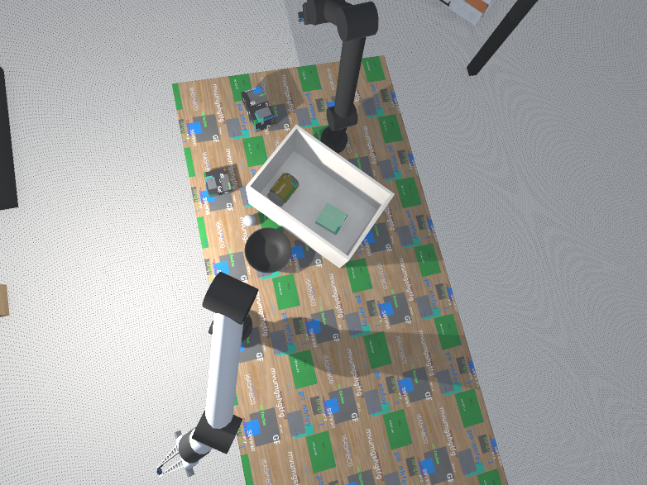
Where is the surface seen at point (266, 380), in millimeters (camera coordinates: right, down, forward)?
(-178, 434, 1251)

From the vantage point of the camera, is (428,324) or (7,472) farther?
(7,472)

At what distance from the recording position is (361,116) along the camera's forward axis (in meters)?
1.474

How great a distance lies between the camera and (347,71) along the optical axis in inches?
41.48

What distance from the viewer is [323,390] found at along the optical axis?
1.266 m

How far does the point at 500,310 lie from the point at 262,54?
1.966 meters

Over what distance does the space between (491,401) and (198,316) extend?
1.558 m

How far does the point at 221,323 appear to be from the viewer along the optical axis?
85.1cm

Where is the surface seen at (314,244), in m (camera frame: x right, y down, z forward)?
(-0.028, 0.007, 1.283)

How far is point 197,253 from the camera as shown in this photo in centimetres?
203.2

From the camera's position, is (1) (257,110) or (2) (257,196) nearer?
(2) (257,196)

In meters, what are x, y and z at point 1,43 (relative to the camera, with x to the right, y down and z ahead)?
(-1.727, -1.069, 2.120)

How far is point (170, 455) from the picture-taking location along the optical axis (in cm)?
104.4

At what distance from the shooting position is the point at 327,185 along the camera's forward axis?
140.1 centimetres

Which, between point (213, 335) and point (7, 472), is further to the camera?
point (7, 472)

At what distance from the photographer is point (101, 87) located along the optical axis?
2142 mm

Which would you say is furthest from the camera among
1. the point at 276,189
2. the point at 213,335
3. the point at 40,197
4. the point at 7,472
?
the point at 40,197

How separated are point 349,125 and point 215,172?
47.1 cm

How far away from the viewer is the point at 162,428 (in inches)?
72.98

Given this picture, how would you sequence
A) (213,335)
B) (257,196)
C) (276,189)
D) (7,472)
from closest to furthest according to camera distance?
(213,335) < (257,196) < (276,189) < (7,472)

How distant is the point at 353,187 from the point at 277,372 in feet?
2.161

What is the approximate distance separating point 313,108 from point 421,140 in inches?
41.84

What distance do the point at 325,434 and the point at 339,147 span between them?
94.8 centimetres
